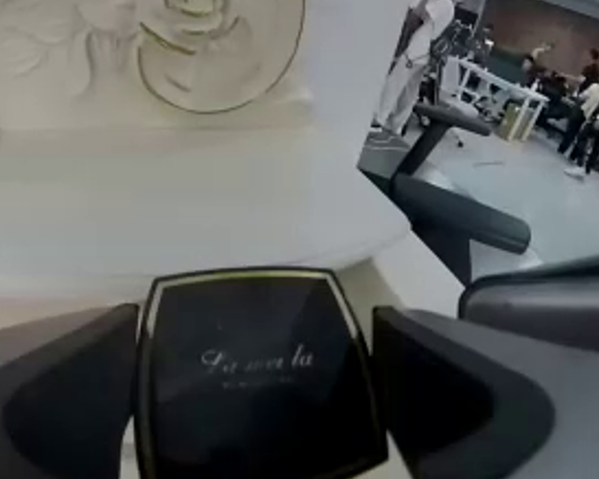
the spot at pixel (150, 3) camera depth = 140 millimeters.
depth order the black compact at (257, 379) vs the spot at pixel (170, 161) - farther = The spot at pixel (170, 161).
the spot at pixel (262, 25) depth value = 190 millimeters.
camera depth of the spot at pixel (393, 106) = 3127 millimeters.
